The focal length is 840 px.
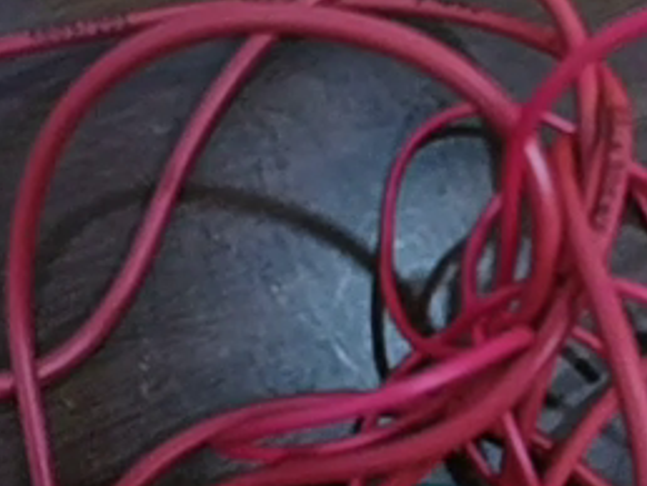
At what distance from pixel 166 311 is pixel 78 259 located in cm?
1.5

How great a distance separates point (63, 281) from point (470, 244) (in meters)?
0.058

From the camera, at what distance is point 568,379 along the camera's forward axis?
0.117 metres

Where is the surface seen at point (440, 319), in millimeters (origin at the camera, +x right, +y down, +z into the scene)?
(16, 11, 119)

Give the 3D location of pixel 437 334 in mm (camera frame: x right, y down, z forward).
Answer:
(16, 13, 115)

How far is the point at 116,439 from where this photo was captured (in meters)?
0.112

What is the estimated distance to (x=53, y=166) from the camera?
4.77 inches

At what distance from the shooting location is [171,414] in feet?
0.373

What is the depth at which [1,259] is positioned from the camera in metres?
0.117

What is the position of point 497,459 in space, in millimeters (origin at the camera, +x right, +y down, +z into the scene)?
(23, 30, 113)

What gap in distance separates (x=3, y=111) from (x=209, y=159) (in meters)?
0.033

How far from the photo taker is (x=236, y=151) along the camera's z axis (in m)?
0.124

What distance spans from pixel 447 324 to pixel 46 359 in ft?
0.184

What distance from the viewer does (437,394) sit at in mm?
99

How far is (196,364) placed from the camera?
0.380ft

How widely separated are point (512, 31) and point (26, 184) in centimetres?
7.5

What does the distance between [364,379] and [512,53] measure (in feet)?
0.188

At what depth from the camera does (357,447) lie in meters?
0.102
